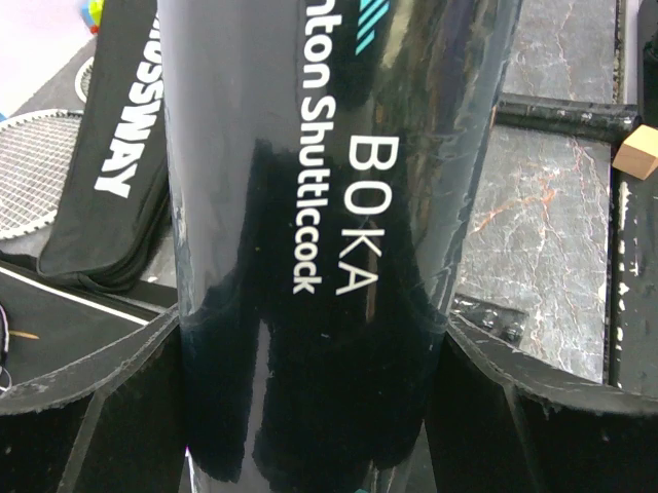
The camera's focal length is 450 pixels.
The z-distance from the camera to point [432, 367] is 10.2 cm.
Measured point to point, point [427, 258] and point [432, 367] are 3.4 cm apart.
Measured from the camera, point [427, 258] is 8.1 cm away.
In this image, the depth of point [176, 39] is roughly 7.2 cm.
Judging by eye, point [522, 409] is 7.4 cm from the camera.
